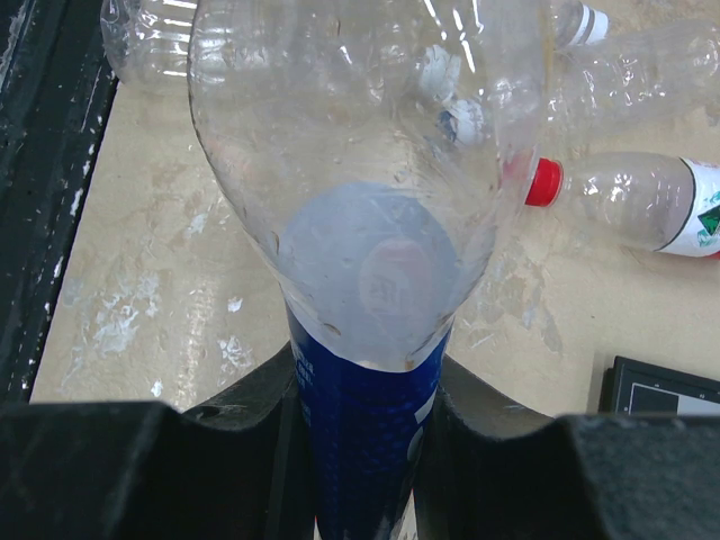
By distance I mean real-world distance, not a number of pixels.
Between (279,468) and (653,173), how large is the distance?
12.24 inches

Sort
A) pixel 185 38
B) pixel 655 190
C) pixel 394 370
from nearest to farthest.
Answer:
1. pixel 394 370
2. pixel 185 38
3. pixel 655 190

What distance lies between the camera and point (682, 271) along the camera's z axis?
1.105 feet

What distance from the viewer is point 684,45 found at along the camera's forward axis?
30.2 centimetres

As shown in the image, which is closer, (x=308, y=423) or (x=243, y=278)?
(x=308, y=423)

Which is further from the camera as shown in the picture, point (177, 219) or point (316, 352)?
point (177, 219)

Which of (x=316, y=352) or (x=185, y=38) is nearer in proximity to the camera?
(x=316, y=352)

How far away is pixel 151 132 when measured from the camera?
0.967ft

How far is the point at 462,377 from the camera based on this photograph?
0.095 m

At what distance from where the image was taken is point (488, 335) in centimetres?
30.9

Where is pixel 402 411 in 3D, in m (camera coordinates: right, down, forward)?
(0.006, 0.024, 0.079)

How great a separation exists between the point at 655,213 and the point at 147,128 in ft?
1.118

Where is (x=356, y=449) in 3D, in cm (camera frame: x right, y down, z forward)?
(-0.2, 3.2, 8.3)

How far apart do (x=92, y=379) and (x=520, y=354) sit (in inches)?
11.01

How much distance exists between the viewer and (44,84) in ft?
0.936

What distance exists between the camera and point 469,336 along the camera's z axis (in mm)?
307

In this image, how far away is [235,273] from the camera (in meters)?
0.291

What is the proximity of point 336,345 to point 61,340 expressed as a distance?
271 millimetres

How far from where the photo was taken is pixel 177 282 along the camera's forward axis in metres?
0.285

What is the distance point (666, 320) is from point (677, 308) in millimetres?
14

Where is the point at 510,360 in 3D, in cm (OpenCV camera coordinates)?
(9.9, 5.8, 30.9)

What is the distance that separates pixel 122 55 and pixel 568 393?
36.3 cm

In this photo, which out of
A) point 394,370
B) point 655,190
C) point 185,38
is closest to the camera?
point 394,370
